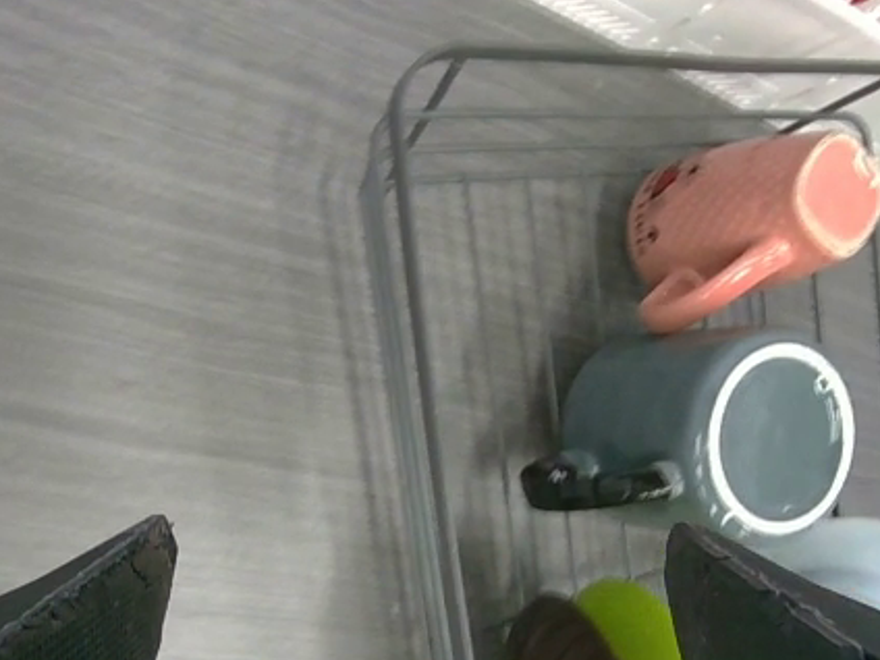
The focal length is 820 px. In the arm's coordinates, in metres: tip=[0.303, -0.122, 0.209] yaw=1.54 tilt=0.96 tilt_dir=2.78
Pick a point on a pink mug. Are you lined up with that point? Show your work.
Pink mug: pixel (737, 218)
Where the gripper would land, going straight down: (225, 491)
Offset right in the picture ≈ 0.178 m
Offset up in the picture ≈ 0.108 m
Picture right, in the arm's axes = (cos(yaw), sin(yaw)) = (cos(1.54), sin(1.54)) = (0.031, 1.000)
Picture up, in the arm's axes = (-sin(yaw), cos(yaw)) = (-1.000, 0.031)
Move = offset right × picture right + offset up × picture up = 0.178 × (0.031, 1.000) + 0.108 × (-1.000, 0.031) = (-0.102, 0.181) m
Goal = tip + move = (0.303, -0.122) + (-0.102, 0.181) = (0.201, 0.059) m
Distance to move = √((-0.102)² + 0.181²) = 0.208 m
Lined up (within 0.02 m)? 0.208 ≥ 0.02, so no
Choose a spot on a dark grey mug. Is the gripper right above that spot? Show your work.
Dark grey mug: pixel (719, 428)
Where the gripper would land, going straight down: (225, 491)
Offset right in the picture ≈ 0.150 m
Offset up in the picture ≈ 0.025 m
Picture right, in the arm's axes = (cos(yaw), sin(yaw)) = (cos(1.54), sin(1.54)) = (0.031, 1.000)
Picture up, in the arm's axes = (-sin(yaw), cos(yaw)) = (-1.000, 0.031)
Move = offset right × picture right + offset up × picture up = 0.150 × (0.031, 1.000) + 0.025 × (-1.000, 0.031) = (-0.020, 0.151) m
Goal = tip + move = (0.303, -0.122) + (-0.020, 0.151) = (0.283, 0.029) m
Distance to move = √((-0.020)² + 0.151²) = 0.152 m
Lined up (within 0.02 m)? 0.152 ≥ 0.02, so no
